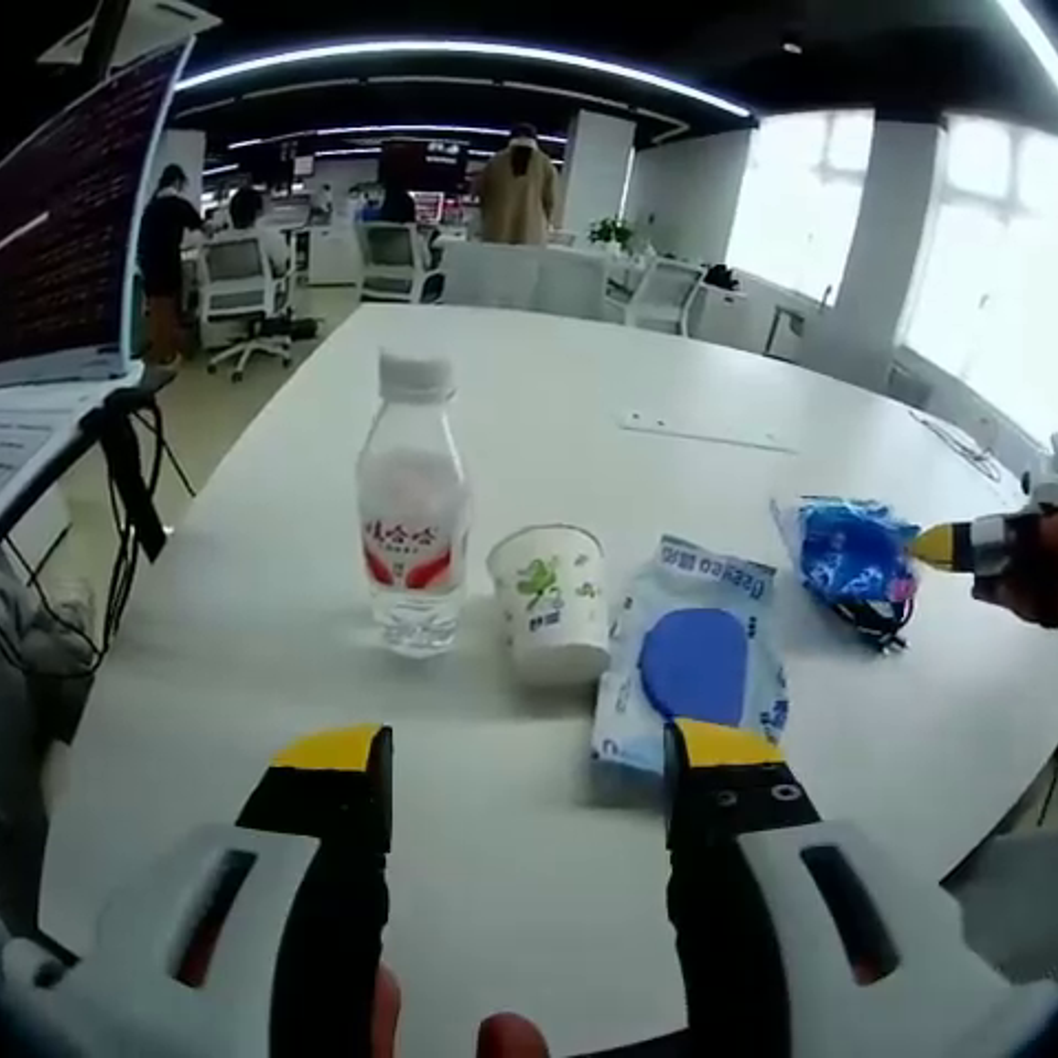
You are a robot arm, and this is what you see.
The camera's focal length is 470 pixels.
Input: gripper aperture needed for the paper cup, in centimeters? Leave out the unit.
Output: 6.1
Input: Need the farther of the white tabletop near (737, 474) and the paper cup from the camera.
Output: white tabletop
Input: What is the longest measurement of the paper cup, in centimeters? Leave out the unit.
Output: 9.2
Input: Give me the range from the camera to the crumpled blue bag. [centimeters] Leave out the unit.
Output: 29.8
